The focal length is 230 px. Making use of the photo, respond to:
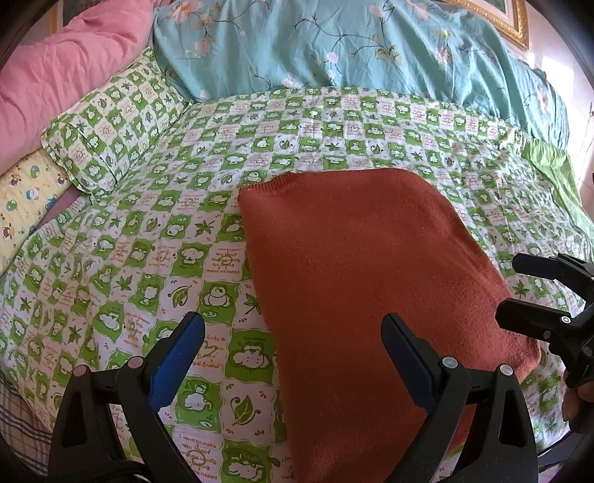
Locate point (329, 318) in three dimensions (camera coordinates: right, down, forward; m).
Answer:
(0.027, 0.051, 0.162)

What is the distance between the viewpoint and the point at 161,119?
16.42 inches

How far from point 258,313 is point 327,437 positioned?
0.119m

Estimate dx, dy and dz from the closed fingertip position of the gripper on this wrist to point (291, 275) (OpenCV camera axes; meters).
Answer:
(-0.001, -0.013, 0.061)

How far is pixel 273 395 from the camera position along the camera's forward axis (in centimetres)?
14.8

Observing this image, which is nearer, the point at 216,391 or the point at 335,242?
the point at 216,391

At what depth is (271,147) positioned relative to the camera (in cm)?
37.3

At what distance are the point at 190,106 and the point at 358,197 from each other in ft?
1.722

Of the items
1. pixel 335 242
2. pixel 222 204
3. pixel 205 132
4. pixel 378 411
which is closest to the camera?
pixel 378 411

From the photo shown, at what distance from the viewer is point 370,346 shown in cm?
14.3

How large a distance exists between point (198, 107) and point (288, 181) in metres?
0.402

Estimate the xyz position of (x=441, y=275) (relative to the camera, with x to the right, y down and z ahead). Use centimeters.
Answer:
(13.0, 2.2, 16.8)

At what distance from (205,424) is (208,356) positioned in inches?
2.35

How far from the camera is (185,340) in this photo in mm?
86

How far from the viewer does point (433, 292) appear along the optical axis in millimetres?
160

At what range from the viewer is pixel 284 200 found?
0.849ft

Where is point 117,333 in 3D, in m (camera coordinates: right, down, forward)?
(-0.178, 0.085, 0.173)

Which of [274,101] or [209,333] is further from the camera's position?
[274,101]

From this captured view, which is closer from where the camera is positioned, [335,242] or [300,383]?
[300,383]

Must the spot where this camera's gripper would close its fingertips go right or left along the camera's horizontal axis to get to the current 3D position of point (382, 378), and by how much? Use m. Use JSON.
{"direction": "right", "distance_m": 0.061}

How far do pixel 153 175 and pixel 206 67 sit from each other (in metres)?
0.318

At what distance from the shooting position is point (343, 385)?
0.431 ft

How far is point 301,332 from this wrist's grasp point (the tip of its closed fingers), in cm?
4.1

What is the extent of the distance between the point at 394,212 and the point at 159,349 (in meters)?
0.229

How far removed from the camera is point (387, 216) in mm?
219

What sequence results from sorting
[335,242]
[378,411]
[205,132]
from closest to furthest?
1. [378,411]
2. [335,242]
3. [205,132]

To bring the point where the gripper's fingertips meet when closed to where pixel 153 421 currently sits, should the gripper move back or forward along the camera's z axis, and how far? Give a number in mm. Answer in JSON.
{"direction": "back", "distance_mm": 91}
